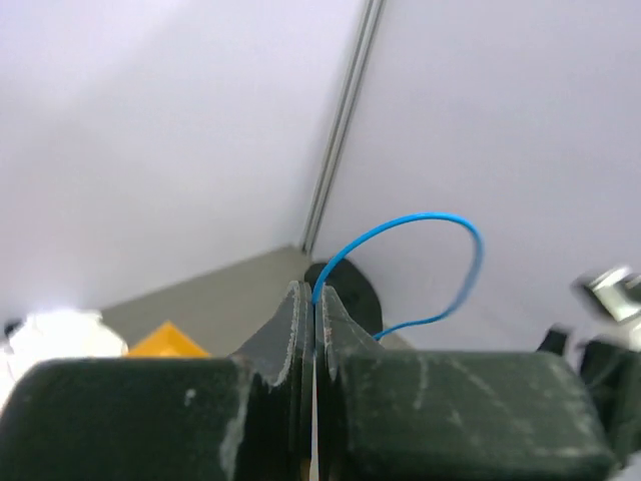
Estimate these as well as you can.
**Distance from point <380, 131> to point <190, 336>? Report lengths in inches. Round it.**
That's roughly 23 inches.

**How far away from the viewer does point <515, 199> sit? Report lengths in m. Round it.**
I'd estimate 0.70 meters.

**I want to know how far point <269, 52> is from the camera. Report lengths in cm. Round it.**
About 70 centimeters.

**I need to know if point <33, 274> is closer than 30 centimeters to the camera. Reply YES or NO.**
NO

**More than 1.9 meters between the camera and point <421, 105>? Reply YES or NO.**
NO

